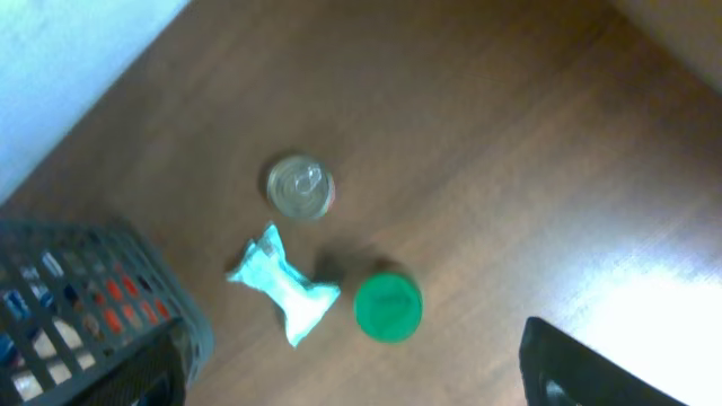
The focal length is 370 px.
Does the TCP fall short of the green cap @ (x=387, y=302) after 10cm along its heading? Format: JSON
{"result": true}
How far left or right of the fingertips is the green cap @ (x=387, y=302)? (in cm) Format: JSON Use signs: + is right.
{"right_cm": 2.7}
